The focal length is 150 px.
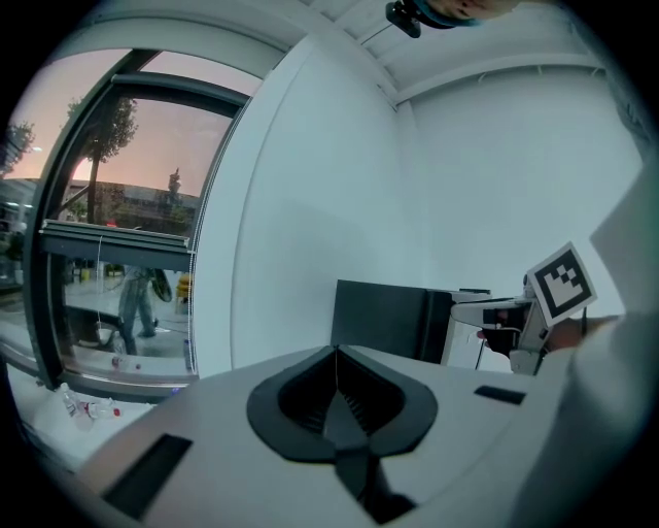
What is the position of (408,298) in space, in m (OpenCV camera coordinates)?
(0.149, 0.065, 0.283)

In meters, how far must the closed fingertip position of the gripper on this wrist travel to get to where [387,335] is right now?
0.254

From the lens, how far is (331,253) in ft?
1.884

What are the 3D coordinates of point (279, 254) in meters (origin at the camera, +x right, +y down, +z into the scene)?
(-0.159, -0.034, 0.456)

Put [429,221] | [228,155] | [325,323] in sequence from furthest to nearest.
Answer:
1. [429,221]
2. [325,323]
3. [228,155]

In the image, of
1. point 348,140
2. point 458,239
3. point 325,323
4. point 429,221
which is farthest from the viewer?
point 429,221

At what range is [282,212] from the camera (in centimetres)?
45.9

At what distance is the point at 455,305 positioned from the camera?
20.1 cm

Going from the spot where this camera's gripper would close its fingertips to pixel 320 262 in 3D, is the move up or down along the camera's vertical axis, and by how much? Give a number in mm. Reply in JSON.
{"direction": "up", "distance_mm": 63}

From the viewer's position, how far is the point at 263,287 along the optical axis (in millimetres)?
427

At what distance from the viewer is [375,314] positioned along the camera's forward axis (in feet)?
1.183

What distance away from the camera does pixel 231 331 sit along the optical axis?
14.46 inches

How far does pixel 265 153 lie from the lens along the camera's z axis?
413 mm

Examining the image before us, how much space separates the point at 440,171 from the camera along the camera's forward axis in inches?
32.76

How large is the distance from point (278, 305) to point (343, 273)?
0.277m

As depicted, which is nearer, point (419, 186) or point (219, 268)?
point (219, 268)

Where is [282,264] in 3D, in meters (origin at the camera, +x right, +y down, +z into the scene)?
(-0.152, -0.002, 0.463)

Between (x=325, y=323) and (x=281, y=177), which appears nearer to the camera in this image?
(x=281, y=177)

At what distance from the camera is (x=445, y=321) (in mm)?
234

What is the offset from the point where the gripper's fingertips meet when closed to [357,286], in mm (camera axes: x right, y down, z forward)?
(67, 8, 340)

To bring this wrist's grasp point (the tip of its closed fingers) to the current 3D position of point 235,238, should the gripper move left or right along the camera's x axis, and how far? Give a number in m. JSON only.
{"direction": "left", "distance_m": 0.262}

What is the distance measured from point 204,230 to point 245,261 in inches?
5.31

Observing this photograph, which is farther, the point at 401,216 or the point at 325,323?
the point at 401,216

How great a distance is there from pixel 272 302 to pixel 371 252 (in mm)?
491

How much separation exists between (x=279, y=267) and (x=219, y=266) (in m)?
0.169

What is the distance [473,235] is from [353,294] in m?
0.817

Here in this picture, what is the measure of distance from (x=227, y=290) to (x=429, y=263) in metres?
0.999
